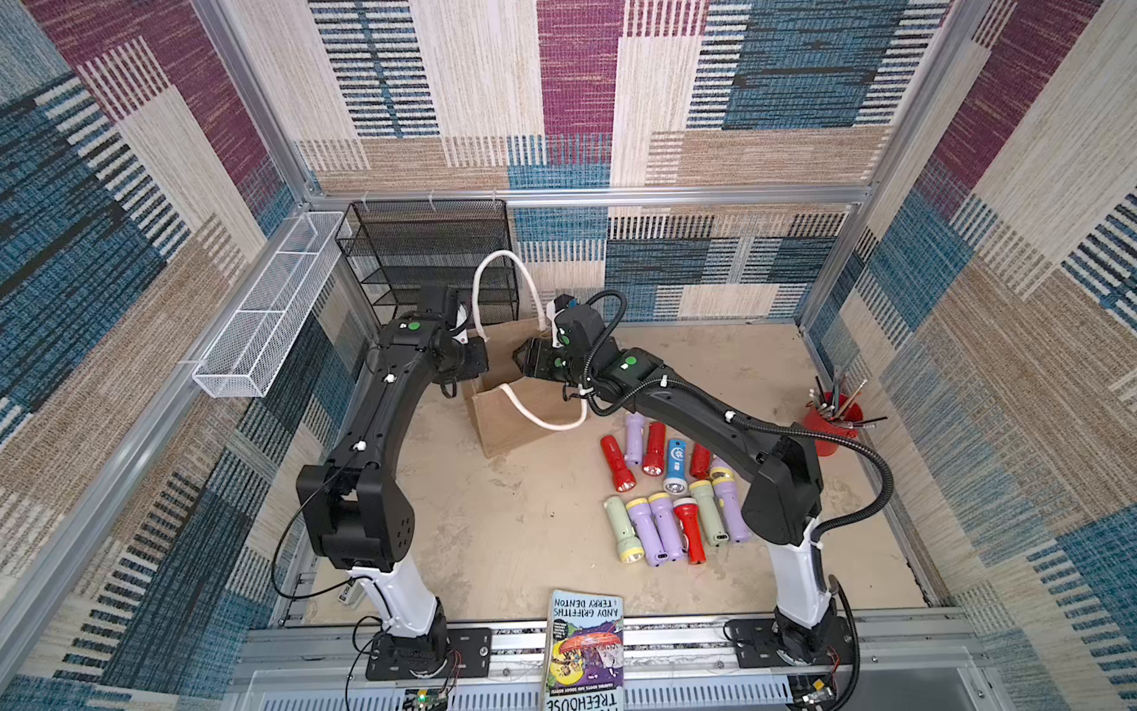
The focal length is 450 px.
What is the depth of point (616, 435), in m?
1.015
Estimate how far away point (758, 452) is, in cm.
51.5
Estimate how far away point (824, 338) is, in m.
1.198
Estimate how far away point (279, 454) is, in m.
0.864
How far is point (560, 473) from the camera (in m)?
0.963
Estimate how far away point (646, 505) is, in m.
0.879
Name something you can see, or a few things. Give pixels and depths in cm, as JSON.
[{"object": "purple flashlight", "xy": [661, 505], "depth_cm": 87.8}, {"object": "purple flashlight", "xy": [640, 510], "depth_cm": 87.3}, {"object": "blue flashlight", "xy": [675, 484], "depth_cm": 90.7}, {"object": "red flashlight lower row", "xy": [686, 509], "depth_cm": 87.2}, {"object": "red pen cup", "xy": [854, 410], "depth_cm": 92.7}]
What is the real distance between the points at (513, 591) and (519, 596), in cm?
1.6
